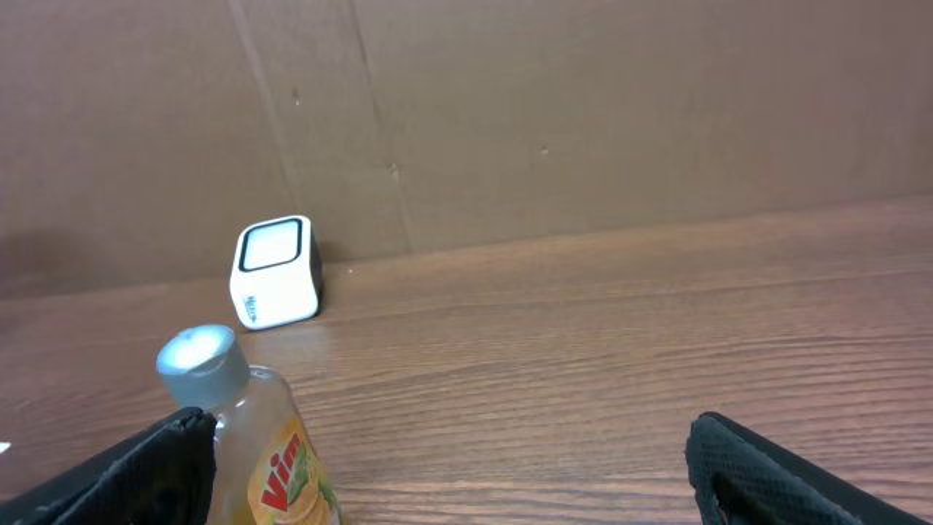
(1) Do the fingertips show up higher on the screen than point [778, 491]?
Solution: yes
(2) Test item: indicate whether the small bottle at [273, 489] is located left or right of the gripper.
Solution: left
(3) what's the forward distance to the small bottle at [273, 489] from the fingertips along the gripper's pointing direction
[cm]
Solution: 7.7 cm
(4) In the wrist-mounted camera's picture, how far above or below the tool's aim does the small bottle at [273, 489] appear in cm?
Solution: 11.0 cm down
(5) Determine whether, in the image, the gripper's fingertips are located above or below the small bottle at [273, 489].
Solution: above
